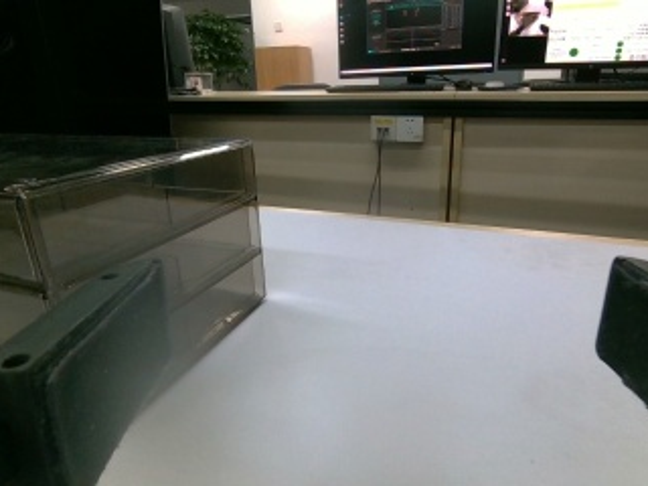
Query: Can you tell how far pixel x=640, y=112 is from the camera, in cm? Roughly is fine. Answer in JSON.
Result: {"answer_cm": 118}
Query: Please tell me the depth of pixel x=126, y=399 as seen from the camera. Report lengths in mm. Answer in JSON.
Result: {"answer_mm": 78}
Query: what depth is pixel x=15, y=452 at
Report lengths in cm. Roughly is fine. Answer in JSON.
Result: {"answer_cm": 6}
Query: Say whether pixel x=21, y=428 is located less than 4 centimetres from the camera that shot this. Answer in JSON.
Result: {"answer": false}
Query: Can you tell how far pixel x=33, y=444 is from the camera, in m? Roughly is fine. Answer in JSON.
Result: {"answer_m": 0.06}
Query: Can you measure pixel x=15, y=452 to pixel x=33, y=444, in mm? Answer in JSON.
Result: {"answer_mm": 3}
